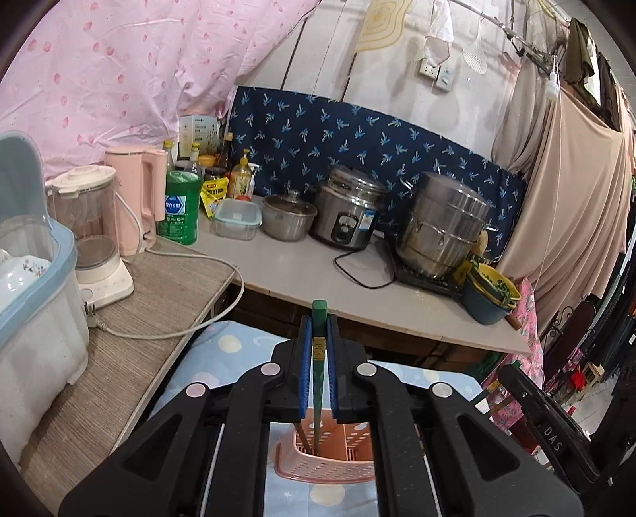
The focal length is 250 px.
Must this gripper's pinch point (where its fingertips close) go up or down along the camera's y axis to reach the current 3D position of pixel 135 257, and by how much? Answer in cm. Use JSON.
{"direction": "up", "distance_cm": 3.5}

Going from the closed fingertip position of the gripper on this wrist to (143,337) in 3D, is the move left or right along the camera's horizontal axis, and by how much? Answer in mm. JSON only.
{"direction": "left", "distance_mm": 280}

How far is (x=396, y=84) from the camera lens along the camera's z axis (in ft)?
2.87

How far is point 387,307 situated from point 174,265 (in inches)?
21.54

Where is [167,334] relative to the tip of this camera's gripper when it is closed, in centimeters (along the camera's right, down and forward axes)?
(-24.2, 8.8, 19.3)

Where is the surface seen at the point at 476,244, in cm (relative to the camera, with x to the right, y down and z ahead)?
(61.9, -5.3, 81.4)

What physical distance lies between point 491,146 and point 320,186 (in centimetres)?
95.5

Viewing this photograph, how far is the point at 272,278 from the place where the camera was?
1.986 ft

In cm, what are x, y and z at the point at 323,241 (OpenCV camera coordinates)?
(1.6, -5.8, 85.6)

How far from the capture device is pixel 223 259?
0.61m

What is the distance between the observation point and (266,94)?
0.86 m

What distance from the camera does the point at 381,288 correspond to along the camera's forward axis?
2.342ft

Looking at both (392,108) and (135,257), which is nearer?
(135,257)

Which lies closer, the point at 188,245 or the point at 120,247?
the point at 120,247

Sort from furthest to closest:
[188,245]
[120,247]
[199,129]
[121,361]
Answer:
[199,129]
[188,245]
[120,247]
[121,361]

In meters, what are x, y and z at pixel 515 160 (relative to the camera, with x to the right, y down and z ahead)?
(0.961, -0.478, 0.835)

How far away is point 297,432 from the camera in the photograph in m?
0.20

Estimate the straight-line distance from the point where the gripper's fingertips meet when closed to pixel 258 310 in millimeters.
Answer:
619

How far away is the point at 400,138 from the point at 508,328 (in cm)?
89.4

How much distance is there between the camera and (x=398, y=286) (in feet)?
2.47

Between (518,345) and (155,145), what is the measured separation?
1.43 metres

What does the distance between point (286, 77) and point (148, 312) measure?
1.10 meters

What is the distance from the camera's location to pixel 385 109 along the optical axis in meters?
0.94

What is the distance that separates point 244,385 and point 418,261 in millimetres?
776

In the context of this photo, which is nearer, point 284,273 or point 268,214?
point 284,273

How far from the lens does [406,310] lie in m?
0.65

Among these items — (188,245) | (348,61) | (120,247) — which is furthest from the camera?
(348,61)
